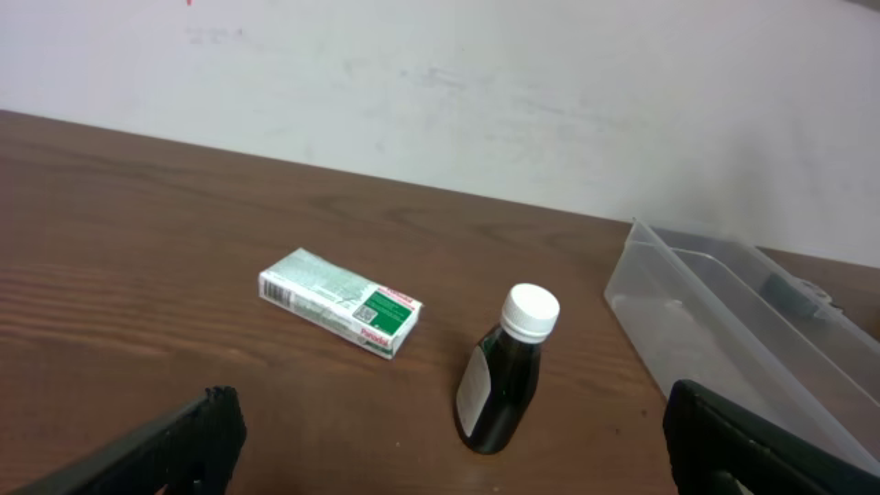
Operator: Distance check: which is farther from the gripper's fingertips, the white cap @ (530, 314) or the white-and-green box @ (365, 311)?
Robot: the white-and-green box
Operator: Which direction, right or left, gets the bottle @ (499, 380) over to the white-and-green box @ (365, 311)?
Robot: left
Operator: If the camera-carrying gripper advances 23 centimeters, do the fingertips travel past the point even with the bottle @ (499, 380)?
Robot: yes
